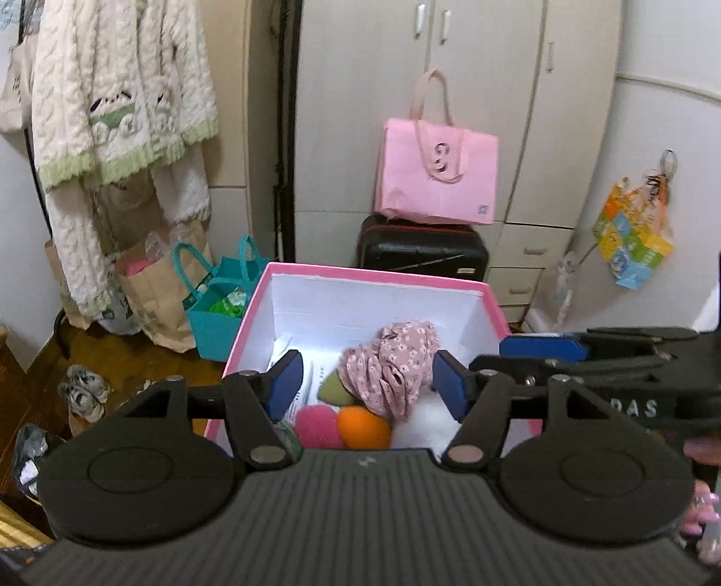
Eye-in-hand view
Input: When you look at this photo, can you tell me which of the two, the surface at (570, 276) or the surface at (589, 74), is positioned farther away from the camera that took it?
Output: the surface at (570, 276)
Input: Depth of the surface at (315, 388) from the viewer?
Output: 31.5 cm
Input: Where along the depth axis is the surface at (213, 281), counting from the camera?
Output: 92.2 cm
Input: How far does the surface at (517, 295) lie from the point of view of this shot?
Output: 129.7 cm
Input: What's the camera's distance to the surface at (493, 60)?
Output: 76.4 cm
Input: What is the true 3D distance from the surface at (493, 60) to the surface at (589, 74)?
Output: 38.1 cm
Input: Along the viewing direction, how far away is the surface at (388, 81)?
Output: 79.6 cm
